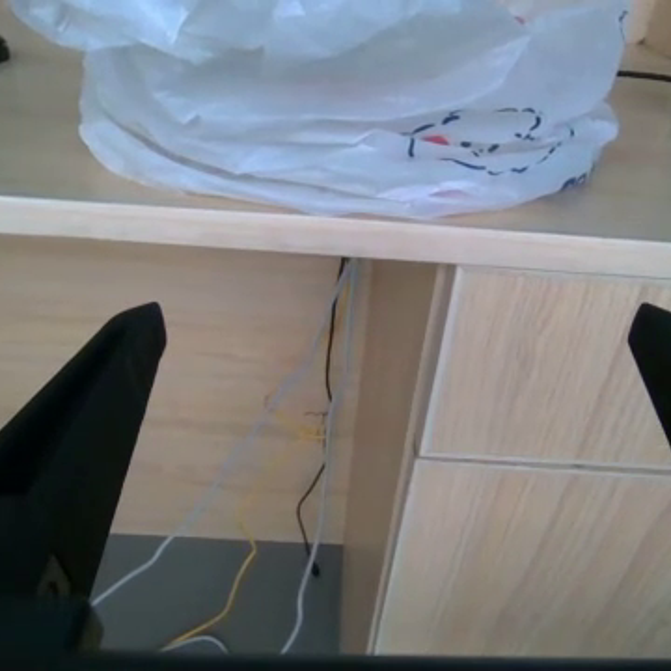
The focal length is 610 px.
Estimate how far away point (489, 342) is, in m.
0.315
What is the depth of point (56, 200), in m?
0.271
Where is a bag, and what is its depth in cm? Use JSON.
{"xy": [401, 109], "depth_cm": 23.7}
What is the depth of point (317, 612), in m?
1.061
